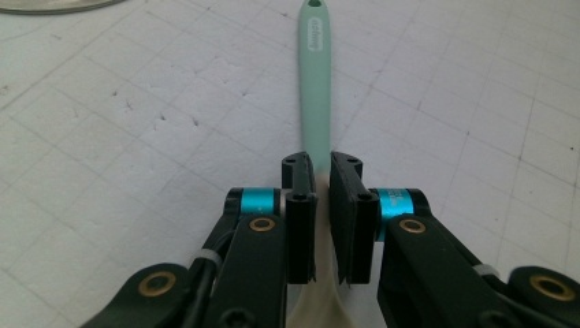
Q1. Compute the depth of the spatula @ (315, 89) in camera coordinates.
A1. Roughly 13.5 cm.

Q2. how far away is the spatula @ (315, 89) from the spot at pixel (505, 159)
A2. Roughly 8.9 cm.

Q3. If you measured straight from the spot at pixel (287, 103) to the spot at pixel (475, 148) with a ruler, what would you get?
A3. Roughly 8.5 cm.

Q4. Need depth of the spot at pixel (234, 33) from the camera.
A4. Roughly 15.1 cm.

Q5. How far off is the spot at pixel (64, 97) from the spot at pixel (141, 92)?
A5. Roughly 3.2 cm.

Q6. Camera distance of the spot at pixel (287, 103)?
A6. Roughly 13.4 cm.

